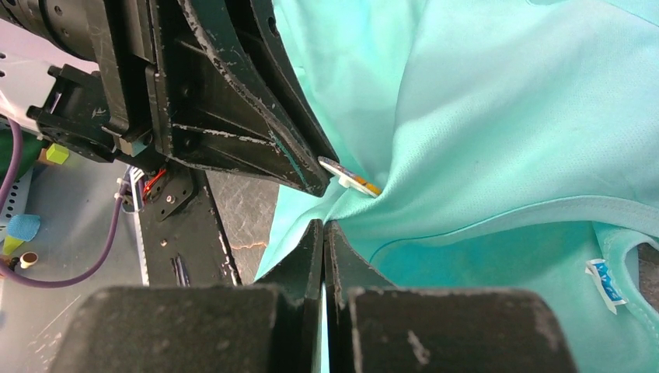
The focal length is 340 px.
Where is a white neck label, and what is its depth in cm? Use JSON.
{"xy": [606, 280], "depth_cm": 17.8}
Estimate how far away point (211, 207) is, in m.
0.389
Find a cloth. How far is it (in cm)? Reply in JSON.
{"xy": [505, 116], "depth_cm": 17.3}
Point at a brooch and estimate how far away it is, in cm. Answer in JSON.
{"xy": [350, 179], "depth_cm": 15.7}
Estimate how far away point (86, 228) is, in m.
0.510
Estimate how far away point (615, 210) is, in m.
0.165
